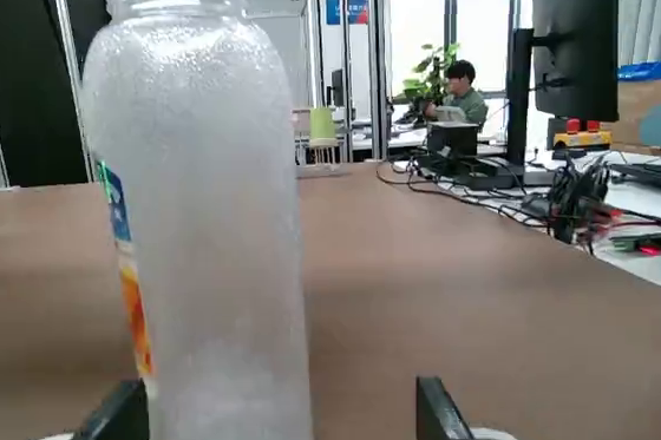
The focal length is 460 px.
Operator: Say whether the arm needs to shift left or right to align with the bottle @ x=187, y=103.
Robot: left
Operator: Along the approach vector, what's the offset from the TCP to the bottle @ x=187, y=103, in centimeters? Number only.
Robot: 1.6
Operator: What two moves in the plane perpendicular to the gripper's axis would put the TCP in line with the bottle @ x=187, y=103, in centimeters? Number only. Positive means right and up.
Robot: (-3.5, 9.6)
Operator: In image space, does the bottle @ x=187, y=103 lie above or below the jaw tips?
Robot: above
